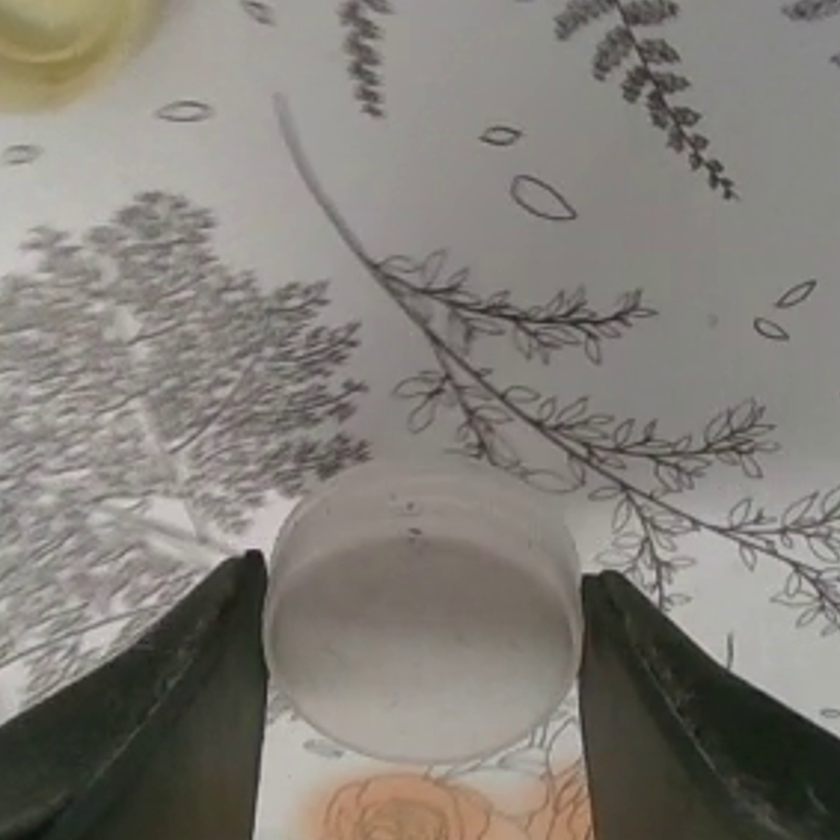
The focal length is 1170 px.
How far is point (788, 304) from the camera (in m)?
0.147
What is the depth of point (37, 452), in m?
0.163
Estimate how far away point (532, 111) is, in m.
0.136
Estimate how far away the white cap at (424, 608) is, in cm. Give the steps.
Actual size ≈ 3.8 cm
Opposite edges: (424, 464), (424, 764)
Size in the image = 764 - 464 = 300 px
Distance = focal length × actual size / size in the image = 1170 × 3.8 / 300 = 14.8 cm
